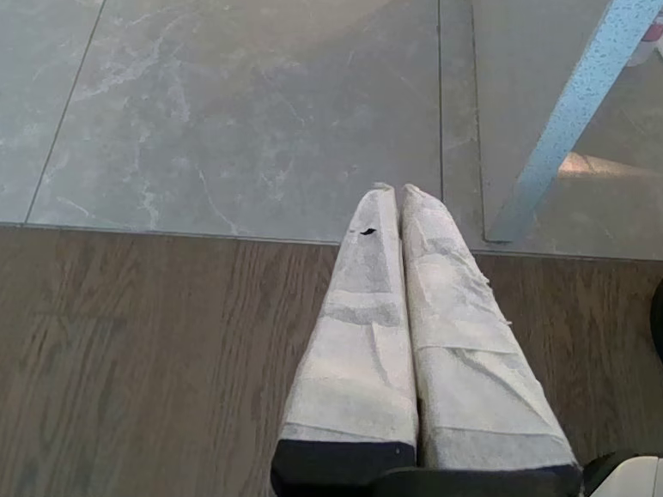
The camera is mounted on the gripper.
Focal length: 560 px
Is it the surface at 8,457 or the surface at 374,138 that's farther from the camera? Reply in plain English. The surface at 374,138.
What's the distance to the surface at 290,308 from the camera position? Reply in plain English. The camera is 76.3 cm from the surface at 290,308.
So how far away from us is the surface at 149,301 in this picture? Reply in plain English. Looks like 76.7 cm.
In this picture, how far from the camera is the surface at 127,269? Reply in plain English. 78.6 cm.
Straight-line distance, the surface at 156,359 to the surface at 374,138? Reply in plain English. It comes to 45.7 cm.
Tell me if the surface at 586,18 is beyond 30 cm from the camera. Yep
